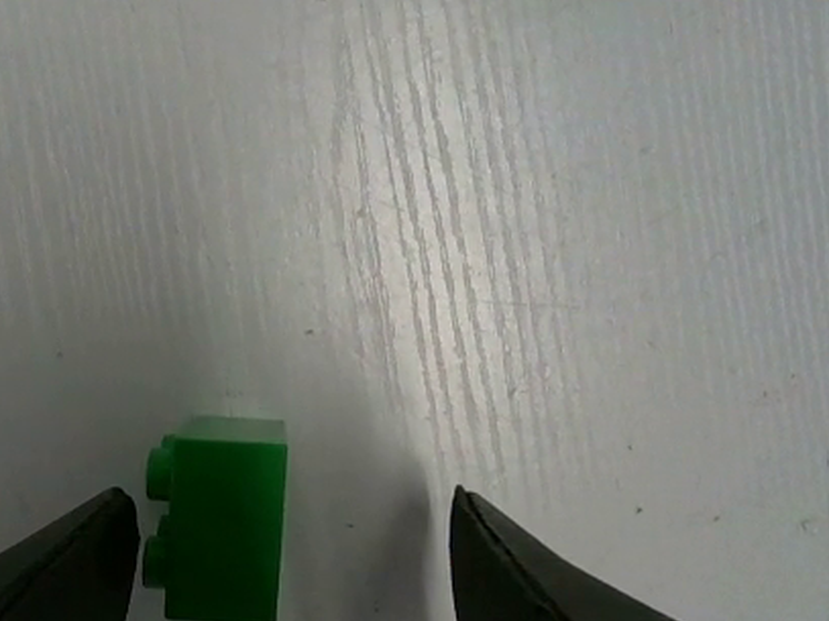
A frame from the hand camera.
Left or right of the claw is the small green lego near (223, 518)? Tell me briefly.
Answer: That's left.
